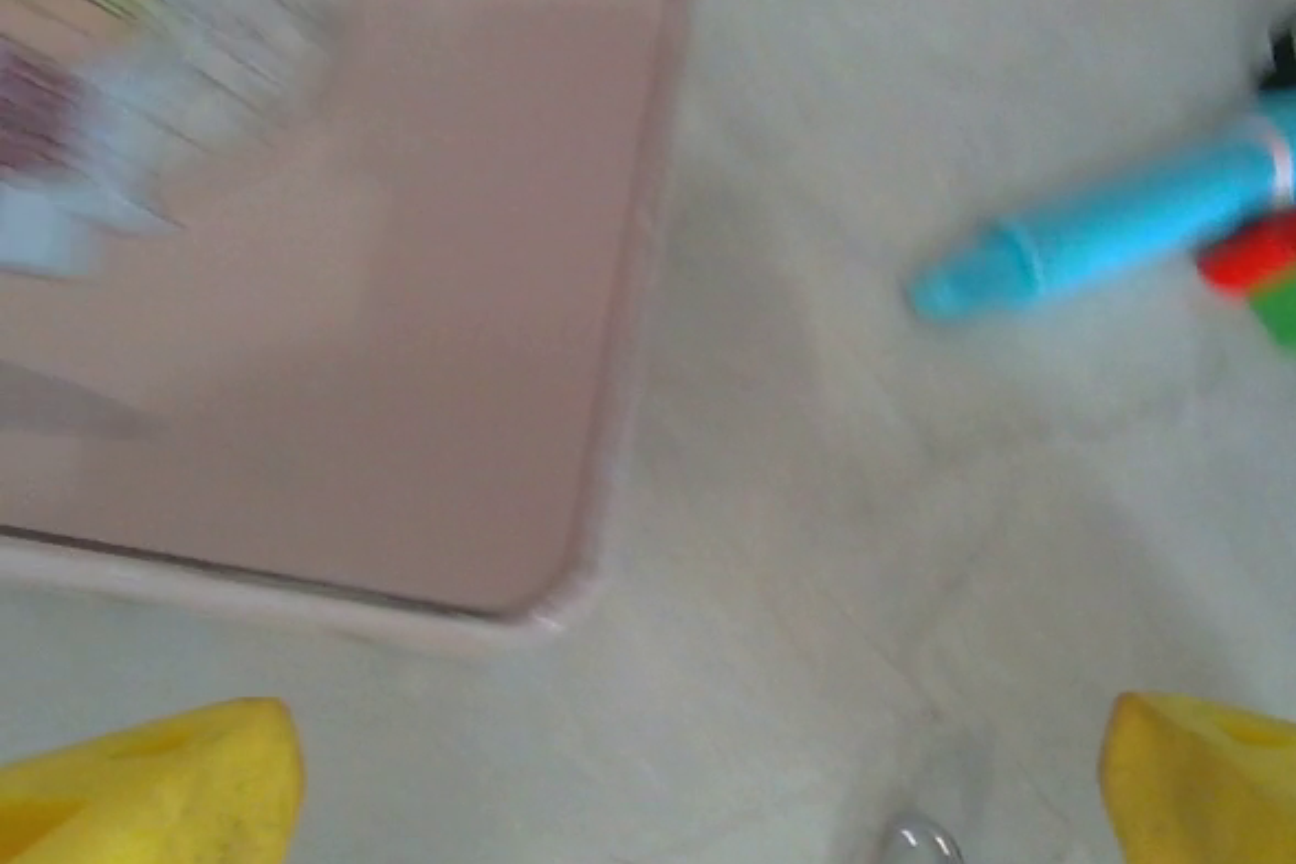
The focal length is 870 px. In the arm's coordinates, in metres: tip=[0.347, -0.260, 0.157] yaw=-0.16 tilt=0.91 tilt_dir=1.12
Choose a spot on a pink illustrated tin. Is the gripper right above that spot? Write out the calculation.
Pink illustrated tin: pixel (331, 282)
Where the gripper would land: (503, 770)
Error right in the image ≈ -0.049 m
Error up in the image ≈ 0.076 m
Image right, in the arm's axes = (cos(yaw), sin(yaw)) = (cos(-0.16), sin(-0.16)) = (0.987, -0.159)
Image up, in the arm's axes = (-sin(yaw), cos(yaw)) = (0.159, 0.987)
Move = error right × image right + error up × image up = -0.049 × (0.987, -0.159) + 0.076 × (0.159, 0.987) = (-0.036, 0.083) m
Goal = tip + move = (0.347, -0.260) + (-0.036, 0.083) = (0.311, -0.177) m
Distance to move = √((-0.036)² + 0.083²) = 0.090 m
Lined up (within 0.02 m)? 0.090 ≥ 0.02, so no
